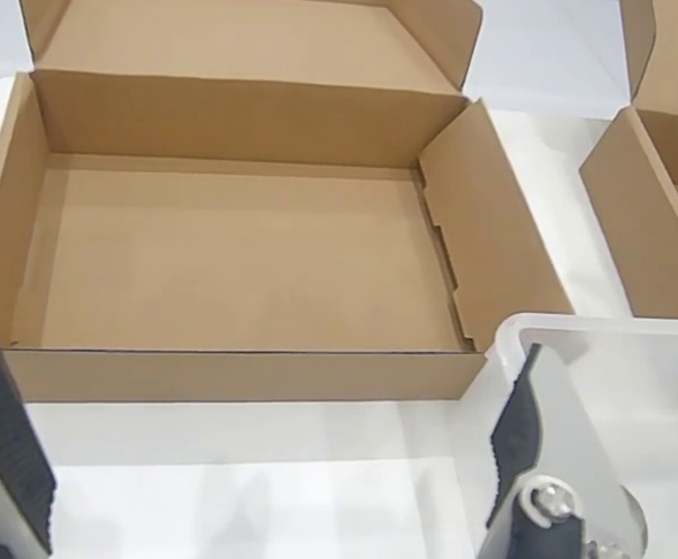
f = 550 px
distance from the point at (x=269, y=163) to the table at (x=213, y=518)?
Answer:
around 27.4 centimeters
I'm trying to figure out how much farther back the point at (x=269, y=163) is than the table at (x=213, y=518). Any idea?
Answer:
around 16.7 centimeters
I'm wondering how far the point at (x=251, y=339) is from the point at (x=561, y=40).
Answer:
around 190.1 centimeters
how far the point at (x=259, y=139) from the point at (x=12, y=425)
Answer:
around 35.7 centimeters
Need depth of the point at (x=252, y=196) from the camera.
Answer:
around 41.8 centimeters
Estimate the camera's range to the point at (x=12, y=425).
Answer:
around 9.2 centimeters
